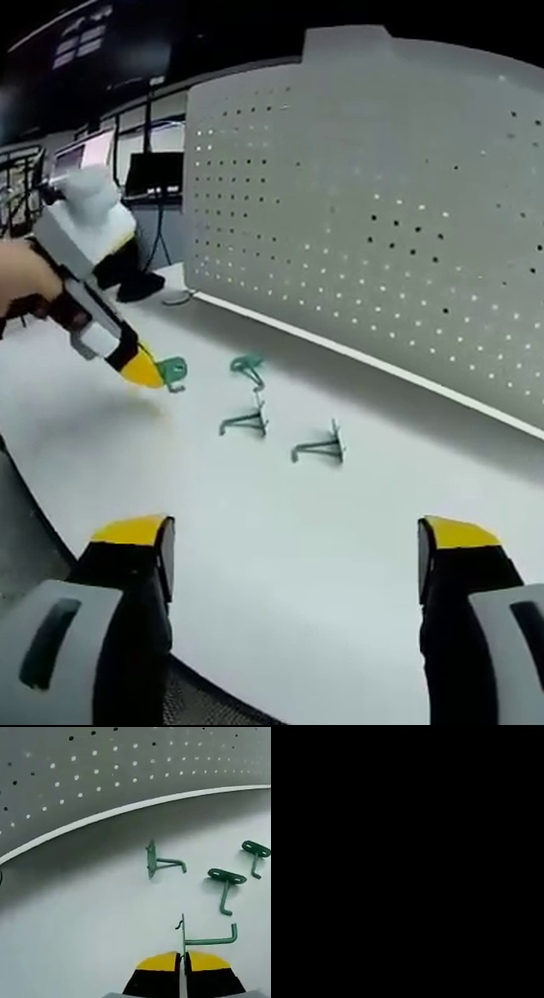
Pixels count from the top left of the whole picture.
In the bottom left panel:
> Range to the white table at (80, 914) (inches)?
About 6.6 in.
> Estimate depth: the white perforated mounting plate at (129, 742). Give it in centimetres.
It's 17.9 cm away.
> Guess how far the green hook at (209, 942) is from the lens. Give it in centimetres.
Looks like 14.0 cm.
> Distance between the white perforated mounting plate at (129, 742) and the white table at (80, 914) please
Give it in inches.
They're about 8.0 in apart.
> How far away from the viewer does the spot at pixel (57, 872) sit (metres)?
Somewhere near 0.202 m.
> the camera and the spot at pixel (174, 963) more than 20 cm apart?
nope
